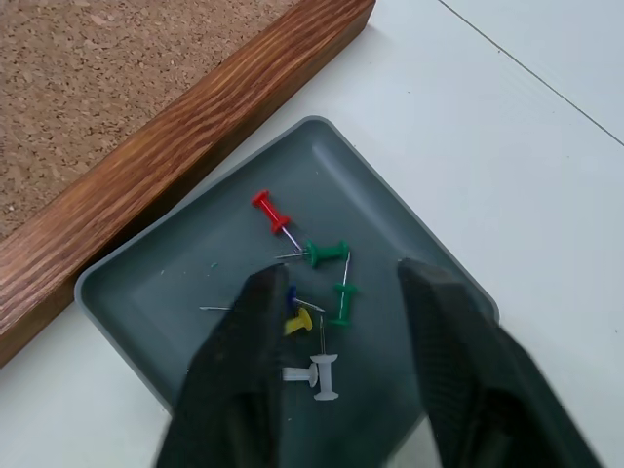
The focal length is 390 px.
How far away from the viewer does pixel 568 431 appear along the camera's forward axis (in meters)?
0.06

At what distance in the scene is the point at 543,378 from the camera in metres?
0.06

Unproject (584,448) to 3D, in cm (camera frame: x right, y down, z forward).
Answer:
(4.1, 3.2, 5.7)

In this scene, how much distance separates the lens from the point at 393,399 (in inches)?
4.79

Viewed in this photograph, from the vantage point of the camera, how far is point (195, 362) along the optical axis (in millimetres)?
68

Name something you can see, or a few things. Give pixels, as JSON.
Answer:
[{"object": "tray", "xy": [175, 268]}]

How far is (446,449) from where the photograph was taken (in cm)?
6.9

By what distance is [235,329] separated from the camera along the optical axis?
2.74 inches

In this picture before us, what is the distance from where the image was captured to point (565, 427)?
0.190 feet

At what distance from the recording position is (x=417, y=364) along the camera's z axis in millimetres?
82
